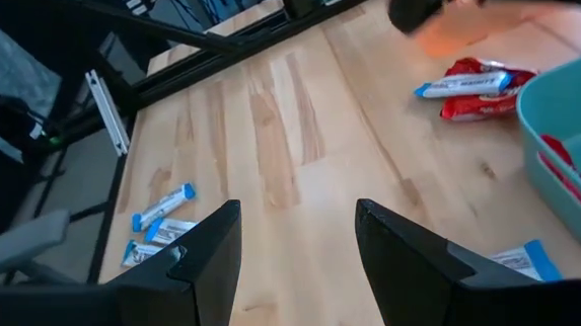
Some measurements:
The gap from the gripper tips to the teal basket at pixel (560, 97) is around 253 millimeters.
